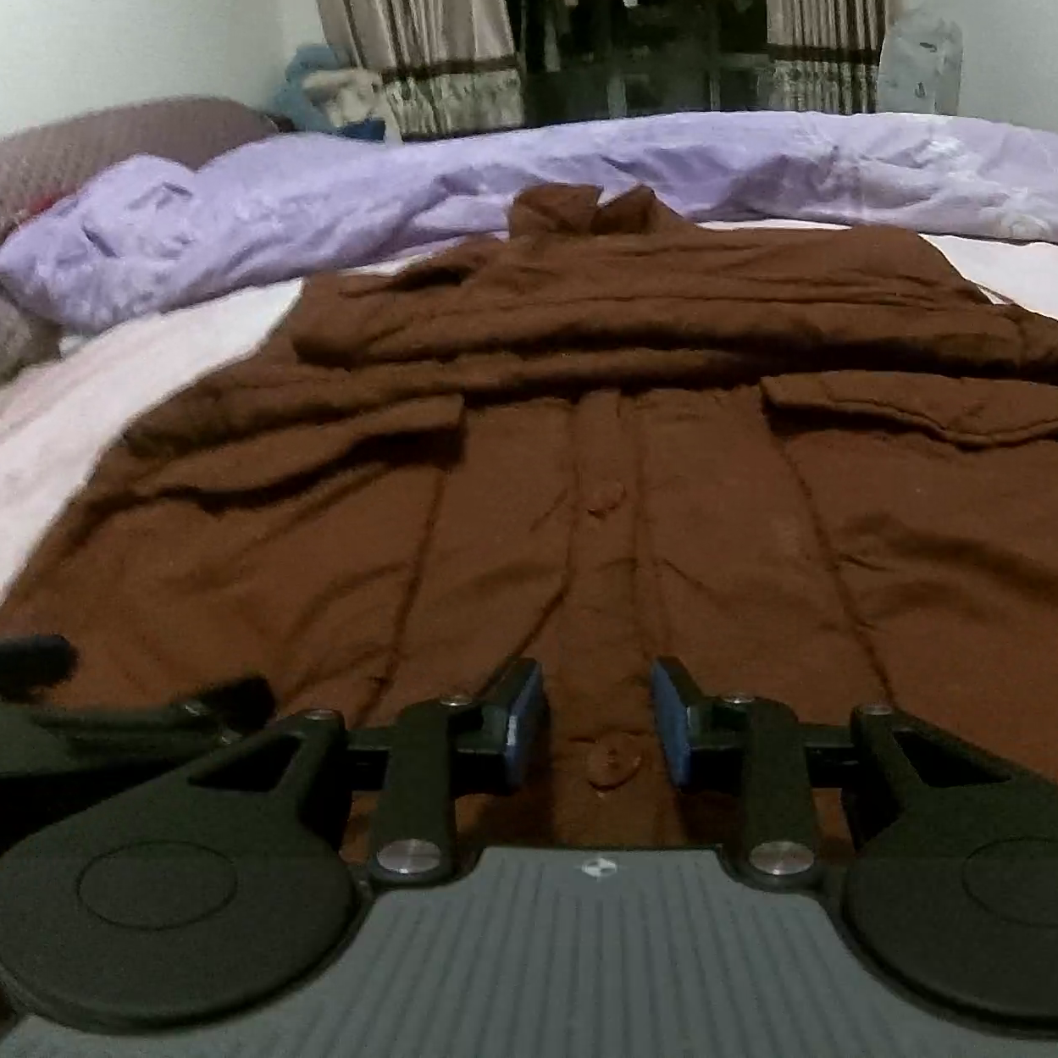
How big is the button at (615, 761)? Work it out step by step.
Real size ≈ 1.3 cm
Endpoints: (586, 761), (641, 761)
Size in pixels = 641 - 586 = 55 px
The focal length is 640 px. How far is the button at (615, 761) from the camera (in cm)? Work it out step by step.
Distance = focal length × real size / size in pixels = 640 × 1.3 / 55 = 15.1 cm
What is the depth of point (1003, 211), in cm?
53.5
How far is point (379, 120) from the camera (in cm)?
205.2
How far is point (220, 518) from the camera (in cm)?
23.1
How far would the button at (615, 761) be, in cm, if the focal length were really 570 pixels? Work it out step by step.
Distance = focal length × real size / size in pixels = 570 × 1.3 / 55 = 13.5 cm
